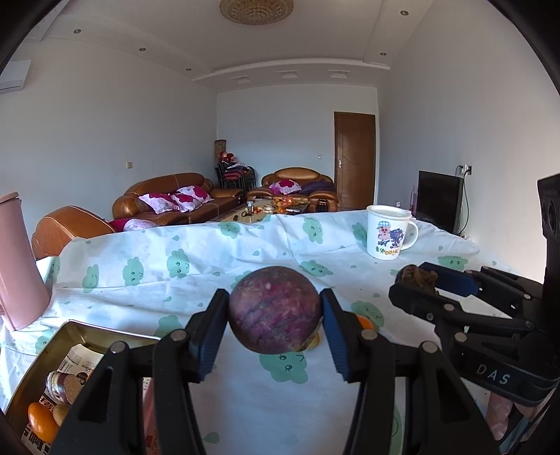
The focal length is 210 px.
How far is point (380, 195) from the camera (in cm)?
382.3
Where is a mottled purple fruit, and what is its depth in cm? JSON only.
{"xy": [275, 305], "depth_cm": 9.3}
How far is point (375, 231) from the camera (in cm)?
38.6
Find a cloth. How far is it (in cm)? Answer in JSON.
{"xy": [251, 408], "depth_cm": 13.5}
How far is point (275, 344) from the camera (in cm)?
9.1
